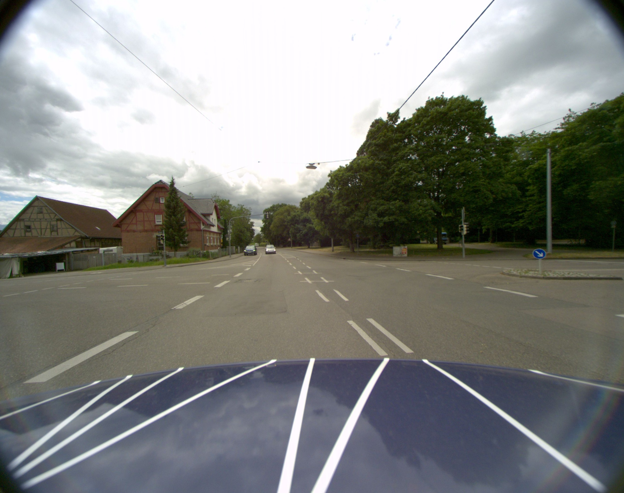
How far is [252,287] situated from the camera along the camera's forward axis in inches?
355

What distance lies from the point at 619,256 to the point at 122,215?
1945 inches

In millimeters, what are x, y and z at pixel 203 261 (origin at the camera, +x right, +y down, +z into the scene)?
(-12537, 1386, 25054)

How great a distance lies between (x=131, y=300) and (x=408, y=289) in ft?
31.8

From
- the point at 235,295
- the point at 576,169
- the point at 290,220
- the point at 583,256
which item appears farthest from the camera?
the point at 290,220

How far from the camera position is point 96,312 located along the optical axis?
6170 mm

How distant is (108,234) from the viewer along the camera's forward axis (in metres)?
38.7

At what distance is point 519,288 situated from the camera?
7.80 metres

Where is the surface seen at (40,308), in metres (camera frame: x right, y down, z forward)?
(-8.69, 1.91, 6.98)

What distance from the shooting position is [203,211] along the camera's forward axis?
3267 centimetres

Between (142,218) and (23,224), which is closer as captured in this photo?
(142,218)

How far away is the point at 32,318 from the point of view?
5.83m

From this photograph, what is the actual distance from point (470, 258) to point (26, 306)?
2738 cm

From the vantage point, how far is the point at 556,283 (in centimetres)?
809

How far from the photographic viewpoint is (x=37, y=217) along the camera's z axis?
33.1 metres

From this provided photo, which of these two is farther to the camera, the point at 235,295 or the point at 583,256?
the point at 583,256

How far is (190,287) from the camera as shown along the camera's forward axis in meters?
9.58

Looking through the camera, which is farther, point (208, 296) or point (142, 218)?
point (142, 218)

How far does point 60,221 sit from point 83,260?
39.2 ft

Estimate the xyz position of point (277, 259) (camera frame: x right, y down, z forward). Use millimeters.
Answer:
(-4012, 1186, 24520)

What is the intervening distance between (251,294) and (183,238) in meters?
23.7

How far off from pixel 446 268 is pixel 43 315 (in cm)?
1726

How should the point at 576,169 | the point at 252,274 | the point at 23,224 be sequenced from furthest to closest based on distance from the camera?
the point at 23,224 → the point at 576,169 → the point at 252,274
